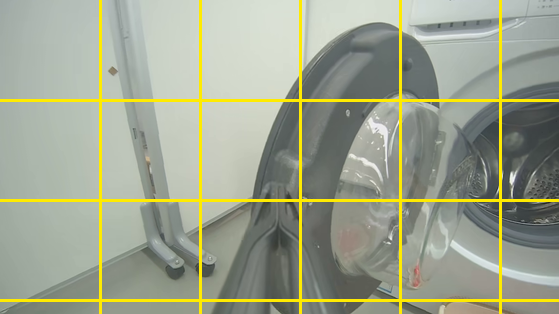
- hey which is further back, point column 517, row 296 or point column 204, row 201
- point column 204, row 201
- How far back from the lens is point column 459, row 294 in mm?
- around 559 millimeters
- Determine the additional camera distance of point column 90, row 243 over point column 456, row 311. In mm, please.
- around 150 millimeters
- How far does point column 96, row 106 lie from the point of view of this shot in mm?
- around 566 millimeters
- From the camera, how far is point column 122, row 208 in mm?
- around 694 millimeters
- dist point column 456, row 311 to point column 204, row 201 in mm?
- around 778 millimeters
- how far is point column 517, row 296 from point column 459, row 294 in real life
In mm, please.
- around 116 millimeters
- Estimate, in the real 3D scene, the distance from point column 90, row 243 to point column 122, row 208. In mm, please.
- around 125 millimeters
